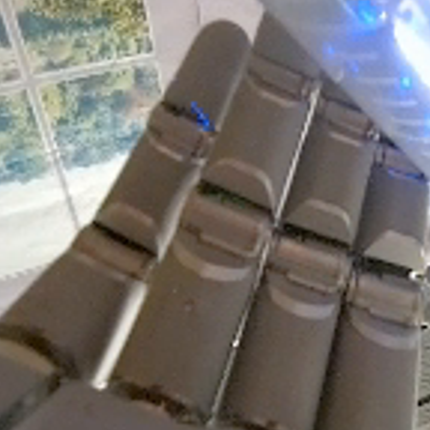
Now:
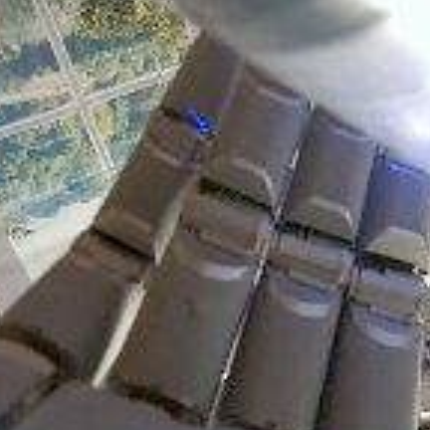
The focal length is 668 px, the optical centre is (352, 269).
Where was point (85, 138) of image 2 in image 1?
[30, 118]
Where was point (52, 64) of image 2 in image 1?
[2, 38]
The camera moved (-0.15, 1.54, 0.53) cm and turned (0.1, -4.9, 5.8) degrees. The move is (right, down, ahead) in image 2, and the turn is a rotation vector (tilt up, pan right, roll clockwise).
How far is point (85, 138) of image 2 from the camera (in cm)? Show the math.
Same point in image 1: (30, 118)
Lens distortion: small, but non-square pixels can throw off triangulation
Estimated depth ≈ 65.1 cm
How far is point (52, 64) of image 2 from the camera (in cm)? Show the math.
Same point in image 1: (2, 38)
Lens distortion: small, but non-square pixels can throw off triangulation
Estimated depth ≈ 60.0 cm
